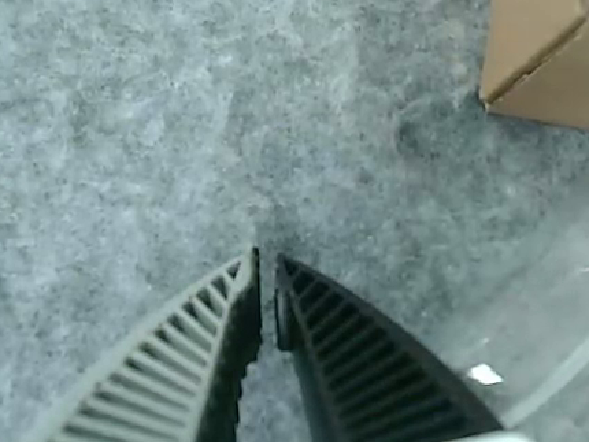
Input: closest to cam between pixel (x=558, y=127) and pixel (x=456, y=335)?
Output: pixel (x=456, y=335)
Input: how far apart pixel (x=340, y=334) and pixel (x=141, y=413)
Measure in centimetres. Round it. Digits only.
Output: 4
Input: So is pixel (x=304, y=121) further from the camera than 10 cm, would you say? (Y/N)
Output: Y.
Input: Is pixel (x=439, y=132) set back farther from the camera than pixel (x=340, y=334)? (Y/N)
Output: Y.
Input: camera to pixel (x=95, y=148) distance pls
Measure in centimetres. Round it. Digits only.
Output: 18
Input: Could you estimate how far pixel (x=141, y=413) is from the camera? Measure in centimetres. Round it. Digits only.
Output: 9
Input: Give the 3D distance separating pixel (x=95, y=148) and pixel (x=439, y=132). Measure in centimetres. Round it. Digits only.
Output: 10
